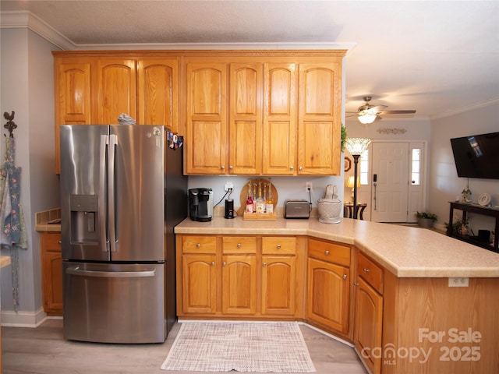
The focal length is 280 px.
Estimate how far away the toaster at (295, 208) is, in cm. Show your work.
Endpoints: (284, 209), (310, 209)
Actual span ≈ 27.1 cm
Apparent span = 310 - 284 = 26 px
Distance from the camera = focal length * actual span / apparent span = 280 * 27.1 / 26 = 291.8 cm
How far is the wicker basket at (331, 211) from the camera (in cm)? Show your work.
Endpoints: (330, 199), (330, 223)
Actual span ≈ 23.3 cm
Apparent span = 223 - 199 = 24 px
Distance from the camera = focal length * actual span / apparent span = 280 * 23.3 / 24 = 271.8 cm
